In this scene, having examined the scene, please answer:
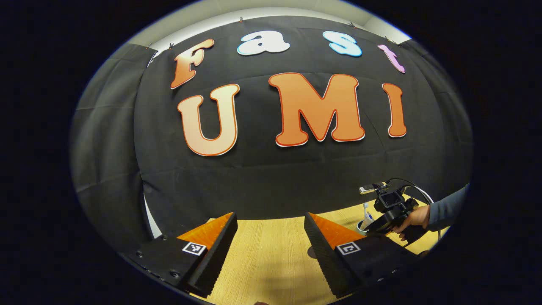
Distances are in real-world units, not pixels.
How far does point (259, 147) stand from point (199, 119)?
0.307 m

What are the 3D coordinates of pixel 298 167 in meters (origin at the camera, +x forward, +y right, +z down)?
(0.552, 0.117, 0.060)

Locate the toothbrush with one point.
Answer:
(366,212)

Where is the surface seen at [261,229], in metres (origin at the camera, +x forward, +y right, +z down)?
(0.564, -0.044, 0.406)

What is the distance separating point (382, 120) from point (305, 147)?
438 mm

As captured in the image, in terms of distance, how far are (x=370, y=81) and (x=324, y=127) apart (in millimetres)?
386

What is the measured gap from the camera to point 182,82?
49.1cm

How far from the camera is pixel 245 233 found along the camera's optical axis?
536 mm

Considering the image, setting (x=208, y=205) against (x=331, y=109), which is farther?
(x=208, y=205)

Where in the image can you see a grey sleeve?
(449,207)

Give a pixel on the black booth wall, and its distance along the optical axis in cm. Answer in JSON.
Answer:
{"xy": [271, 177], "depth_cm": 56.8}

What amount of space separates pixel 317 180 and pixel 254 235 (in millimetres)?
410

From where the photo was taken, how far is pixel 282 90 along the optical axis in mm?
467

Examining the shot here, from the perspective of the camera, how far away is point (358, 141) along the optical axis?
507 mm

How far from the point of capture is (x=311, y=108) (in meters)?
0.476

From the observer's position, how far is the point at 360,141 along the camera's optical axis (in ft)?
1.661

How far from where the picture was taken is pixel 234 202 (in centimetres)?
61.3

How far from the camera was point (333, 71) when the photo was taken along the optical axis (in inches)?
16.84
